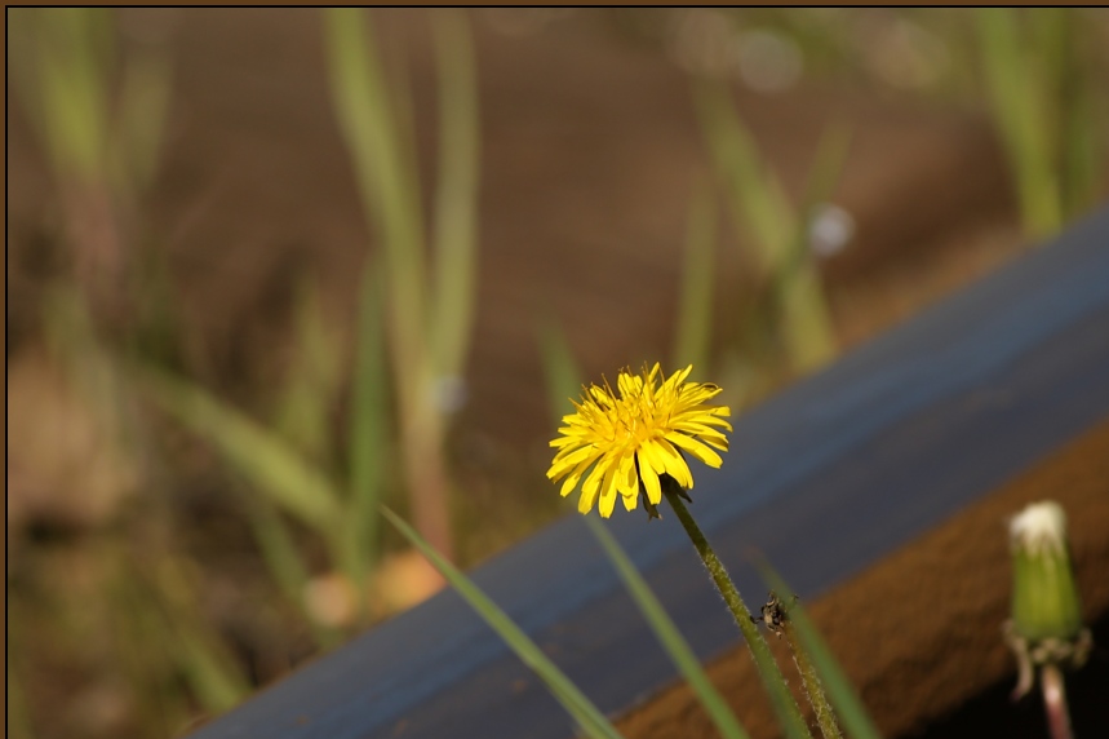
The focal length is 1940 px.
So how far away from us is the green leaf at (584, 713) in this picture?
0.385 m
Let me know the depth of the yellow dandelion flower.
0.380 m
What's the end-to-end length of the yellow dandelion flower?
0.038 m
